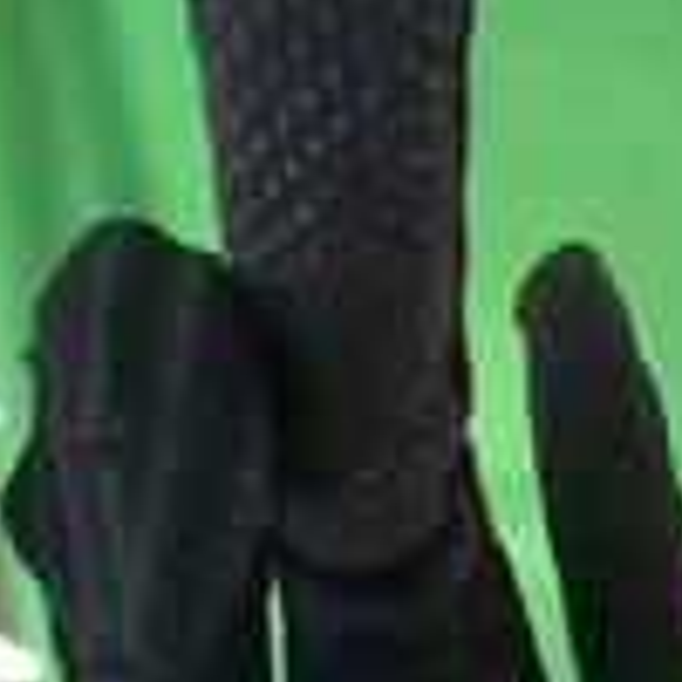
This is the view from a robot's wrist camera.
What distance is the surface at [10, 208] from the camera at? That's 1.344 meters.
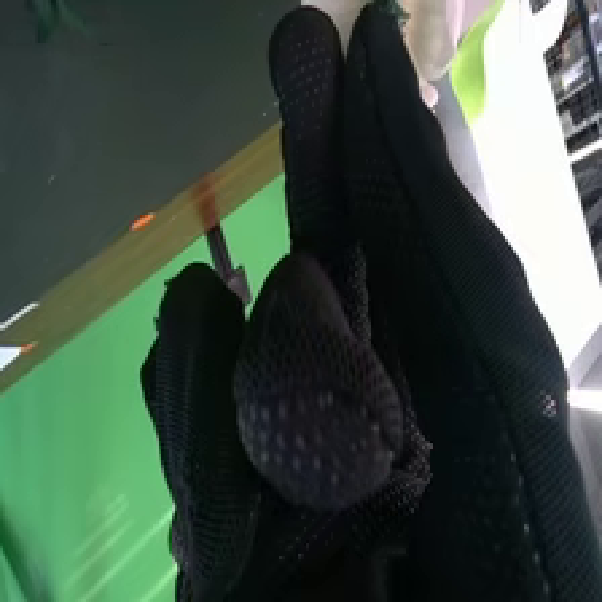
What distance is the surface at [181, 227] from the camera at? That's 0.332 meters.
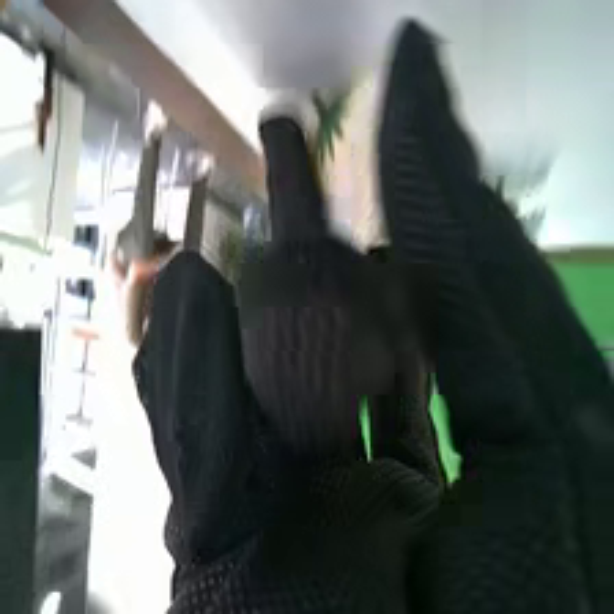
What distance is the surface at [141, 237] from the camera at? That's 1.925 meters.
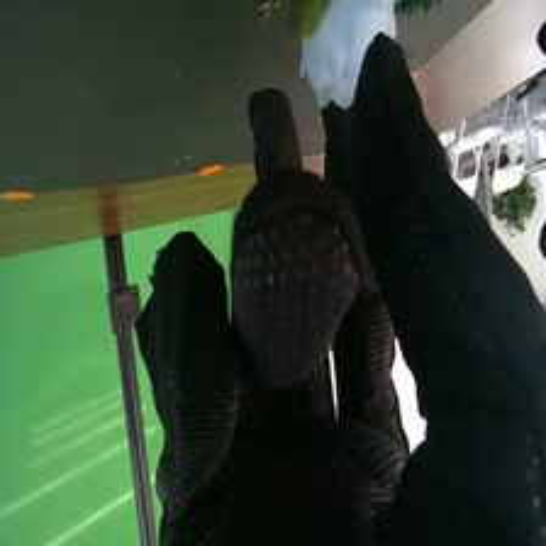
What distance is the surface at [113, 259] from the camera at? That's 0.357 meters.
